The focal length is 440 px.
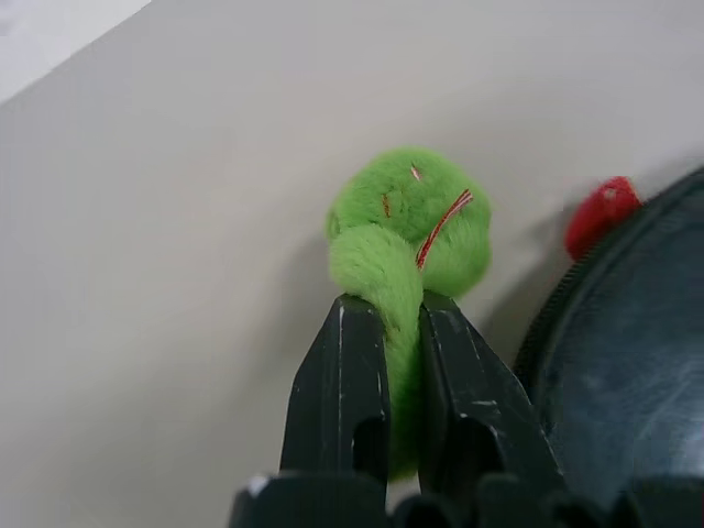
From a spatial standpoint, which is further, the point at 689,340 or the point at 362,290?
the point at 689,340

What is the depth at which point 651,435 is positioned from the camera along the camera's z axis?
10.1 centimetres

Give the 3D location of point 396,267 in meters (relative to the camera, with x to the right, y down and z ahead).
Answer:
(0.009, 0.000, 0.086)

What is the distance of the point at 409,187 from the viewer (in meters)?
0.105

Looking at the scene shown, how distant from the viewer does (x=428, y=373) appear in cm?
7.2

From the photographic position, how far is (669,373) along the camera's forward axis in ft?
0.345

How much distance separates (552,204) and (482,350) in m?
0.082

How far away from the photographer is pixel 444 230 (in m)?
0.102

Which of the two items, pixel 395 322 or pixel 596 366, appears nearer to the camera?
pixel 395 322

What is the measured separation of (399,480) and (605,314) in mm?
72

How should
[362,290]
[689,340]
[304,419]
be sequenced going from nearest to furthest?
[304,419] → [362,290] → [689,340]

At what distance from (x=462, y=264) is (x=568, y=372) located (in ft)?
0.128

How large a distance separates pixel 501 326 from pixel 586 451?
3.7 cm

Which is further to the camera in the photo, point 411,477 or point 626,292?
point 626,292

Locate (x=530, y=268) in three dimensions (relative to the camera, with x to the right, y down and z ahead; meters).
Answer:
(0.053, 0.001, 0.128)

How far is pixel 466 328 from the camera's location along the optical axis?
0.259 feet

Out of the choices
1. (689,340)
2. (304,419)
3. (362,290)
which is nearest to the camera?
(304,419)

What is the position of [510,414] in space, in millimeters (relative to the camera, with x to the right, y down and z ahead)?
(23, 22, 63)

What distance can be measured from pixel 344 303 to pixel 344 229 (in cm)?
2.2

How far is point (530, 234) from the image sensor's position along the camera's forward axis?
13.3 centimetres

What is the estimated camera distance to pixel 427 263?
10.0 cm

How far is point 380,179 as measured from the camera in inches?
4.15
